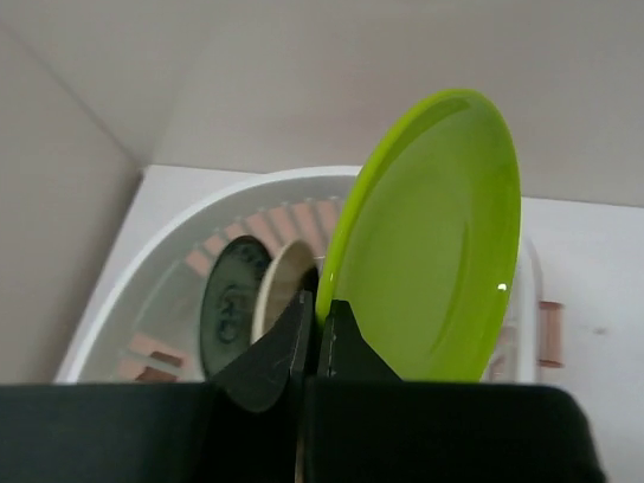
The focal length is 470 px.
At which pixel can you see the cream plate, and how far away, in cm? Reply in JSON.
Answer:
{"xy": [281, 283], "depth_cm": 37.7}

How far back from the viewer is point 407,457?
0.099ft

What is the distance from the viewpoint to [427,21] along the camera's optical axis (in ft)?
1.138

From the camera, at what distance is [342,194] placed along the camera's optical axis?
397 mm

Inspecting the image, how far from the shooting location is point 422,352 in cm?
20.1

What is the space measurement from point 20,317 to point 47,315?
1.37 inches

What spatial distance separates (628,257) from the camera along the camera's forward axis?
0.459m

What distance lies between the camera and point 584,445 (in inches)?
1.21

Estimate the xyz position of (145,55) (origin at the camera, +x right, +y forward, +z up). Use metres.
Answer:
(-0.172, 0.461, 0.181)

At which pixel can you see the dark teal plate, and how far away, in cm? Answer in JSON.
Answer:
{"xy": [230, 304], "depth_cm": 42.4}

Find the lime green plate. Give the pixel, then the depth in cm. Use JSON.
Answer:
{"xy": [438, 251], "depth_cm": 19.8}

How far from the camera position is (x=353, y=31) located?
0.373 metres

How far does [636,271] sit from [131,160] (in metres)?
0.634

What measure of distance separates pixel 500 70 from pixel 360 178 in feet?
0.966

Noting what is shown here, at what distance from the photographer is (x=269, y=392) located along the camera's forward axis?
0.240 ft

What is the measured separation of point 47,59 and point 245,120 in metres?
0.216

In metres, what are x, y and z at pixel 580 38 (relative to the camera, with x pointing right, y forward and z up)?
(0.186, 0.326, 0.146)

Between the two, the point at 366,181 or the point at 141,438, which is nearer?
the point at 141,438

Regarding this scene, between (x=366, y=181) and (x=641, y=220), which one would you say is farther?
(x=641, y=220)

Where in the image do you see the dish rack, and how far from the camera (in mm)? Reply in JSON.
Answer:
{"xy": [261, 182], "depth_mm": 393}

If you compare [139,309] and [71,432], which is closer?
[71,432]
